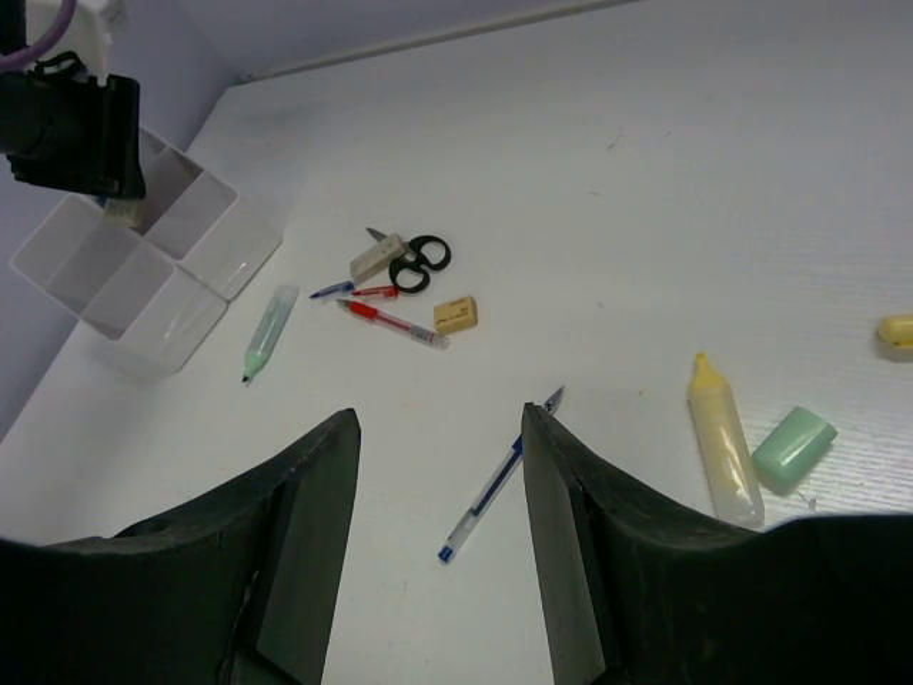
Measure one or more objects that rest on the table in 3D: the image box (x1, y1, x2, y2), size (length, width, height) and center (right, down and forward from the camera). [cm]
green eraser: [753, 407, 837, 494], [4.4, 2.4, 1.6], [18.0, 5.9, 29.9] cm

